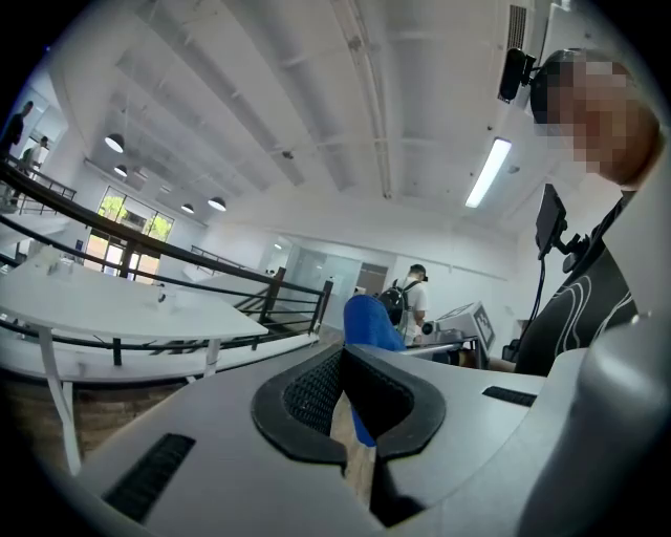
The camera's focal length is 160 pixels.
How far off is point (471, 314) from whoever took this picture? 0.16m
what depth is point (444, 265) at 3.06m
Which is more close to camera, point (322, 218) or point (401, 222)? point (401, 222)
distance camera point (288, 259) 5.97m
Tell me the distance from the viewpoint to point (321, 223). 4.16m
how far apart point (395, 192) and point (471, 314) 3.98m
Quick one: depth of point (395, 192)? 3.47m
